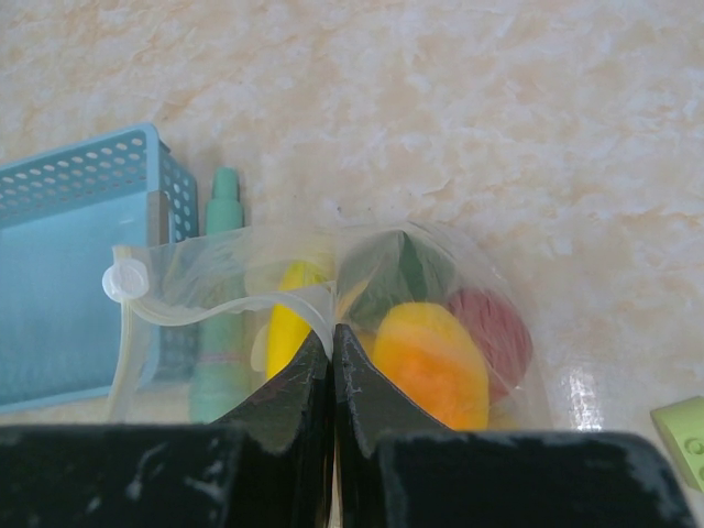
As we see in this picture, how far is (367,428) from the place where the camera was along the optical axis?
72 millimetres

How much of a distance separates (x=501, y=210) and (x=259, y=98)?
0.254 meters

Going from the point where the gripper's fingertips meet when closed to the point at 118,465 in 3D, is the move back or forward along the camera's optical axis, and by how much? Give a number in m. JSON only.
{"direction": "back", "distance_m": 0.118}

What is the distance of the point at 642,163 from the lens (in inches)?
14.00

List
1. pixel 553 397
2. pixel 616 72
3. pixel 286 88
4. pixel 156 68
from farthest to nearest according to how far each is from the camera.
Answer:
pixel 156 68 > pixel 286 88 > pixel 616 72 > pixel 553 397

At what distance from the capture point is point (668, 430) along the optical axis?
292mm

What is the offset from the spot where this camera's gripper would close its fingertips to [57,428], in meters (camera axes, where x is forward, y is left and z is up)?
(-0.116, 0.014, 0.010)

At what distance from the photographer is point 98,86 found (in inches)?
20.57

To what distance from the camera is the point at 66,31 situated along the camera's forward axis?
1.847 ft

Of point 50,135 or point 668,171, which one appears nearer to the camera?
point 668,171

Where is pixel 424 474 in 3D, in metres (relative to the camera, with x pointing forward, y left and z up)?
(0.031, -0.005, -0.014)

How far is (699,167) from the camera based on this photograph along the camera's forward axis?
0.345 m

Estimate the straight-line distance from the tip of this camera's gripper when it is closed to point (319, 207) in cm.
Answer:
27.3

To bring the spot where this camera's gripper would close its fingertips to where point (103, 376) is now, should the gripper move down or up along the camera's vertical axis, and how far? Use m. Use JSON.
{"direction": "down", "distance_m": 0.079}

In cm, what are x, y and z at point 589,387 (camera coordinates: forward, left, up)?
(32.3, -16.1, -8.4)

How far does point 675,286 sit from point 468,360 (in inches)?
7.50

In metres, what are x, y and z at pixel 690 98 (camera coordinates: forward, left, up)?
(0.360, -0.255, 0.125)

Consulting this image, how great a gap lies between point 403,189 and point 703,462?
0.270 metres

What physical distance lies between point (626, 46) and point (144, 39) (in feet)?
1.576

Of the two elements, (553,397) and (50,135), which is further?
(50,135)

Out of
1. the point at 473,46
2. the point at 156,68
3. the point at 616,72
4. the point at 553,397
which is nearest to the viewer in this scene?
the point at 553,397

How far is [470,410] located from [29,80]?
62.0cm

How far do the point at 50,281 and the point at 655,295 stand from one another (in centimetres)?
52.6

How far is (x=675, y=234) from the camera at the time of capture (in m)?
0.336

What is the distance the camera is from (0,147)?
0.535m

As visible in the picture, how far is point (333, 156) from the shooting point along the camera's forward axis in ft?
1.385

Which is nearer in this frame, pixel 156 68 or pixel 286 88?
pixel 286 88
